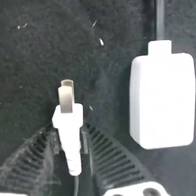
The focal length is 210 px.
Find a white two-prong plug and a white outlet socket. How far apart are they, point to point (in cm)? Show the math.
White two-prong plug: at (67, 117), depth: about 10.9 cm
White outlet socket: at (162, 102), depth: about 10.8 cm
Gap across the image: about 4.9 cm
Depth gap = 10.9 - 10.8 = 0.1 cm
Total distance = sqrt(gap across the image^2 + depth gap^2) = sqrt(4.9^2 + 0.1^2) = 4.9 cm
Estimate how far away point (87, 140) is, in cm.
11.0
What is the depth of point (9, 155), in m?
0.12
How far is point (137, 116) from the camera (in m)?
0.11
